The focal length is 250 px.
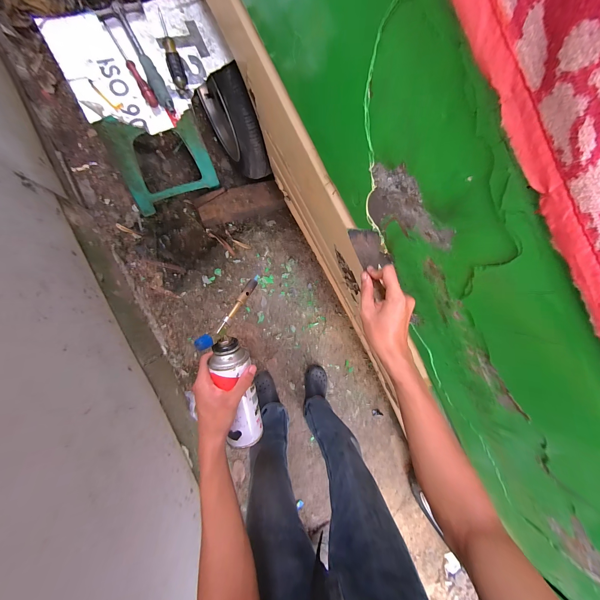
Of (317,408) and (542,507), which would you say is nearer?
(542,507)

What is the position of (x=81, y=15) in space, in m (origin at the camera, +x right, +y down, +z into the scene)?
(-0.489, -0.636, 0.565)

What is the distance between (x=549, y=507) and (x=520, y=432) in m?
0.158

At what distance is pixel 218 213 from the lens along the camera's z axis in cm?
101.0

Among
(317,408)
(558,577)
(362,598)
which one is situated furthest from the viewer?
(317,408)

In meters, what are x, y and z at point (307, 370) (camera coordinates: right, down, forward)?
(0.034, 0.316, 1.131)

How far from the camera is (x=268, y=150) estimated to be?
72.1cm

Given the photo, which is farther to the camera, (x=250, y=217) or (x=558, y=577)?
(x=250, y=217)

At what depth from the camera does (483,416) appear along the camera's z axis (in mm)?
463

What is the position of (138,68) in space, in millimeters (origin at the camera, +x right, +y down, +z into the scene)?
(-375, -539, 588)

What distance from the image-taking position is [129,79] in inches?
23.23

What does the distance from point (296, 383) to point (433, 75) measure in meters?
1.089

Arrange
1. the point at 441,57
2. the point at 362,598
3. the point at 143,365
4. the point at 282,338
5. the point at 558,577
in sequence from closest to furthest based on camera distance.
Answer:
1. the point at 441,57
2. the point at 362,598
3. the point at 558,577
4. the point at 143,365
5. the point at 282,338

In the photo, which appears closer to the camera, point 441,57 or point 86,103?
point 441,57

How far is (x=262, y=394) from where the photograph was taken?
106.4cm

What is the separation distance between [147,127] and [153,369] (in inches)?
28.31

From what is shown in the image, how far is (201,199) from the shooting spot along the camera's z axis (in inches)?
40.41

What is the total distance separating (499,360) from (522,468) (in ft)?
0.777

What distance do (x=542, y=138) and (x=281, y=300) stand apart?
990 mm

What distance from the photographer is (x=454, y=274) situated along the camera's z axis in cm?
35.1

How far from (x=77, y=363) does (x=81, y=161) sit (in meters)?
0.856

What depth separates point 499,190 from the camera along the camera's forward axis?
247 millimetres

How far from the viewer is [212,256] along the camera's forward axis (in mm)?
1077
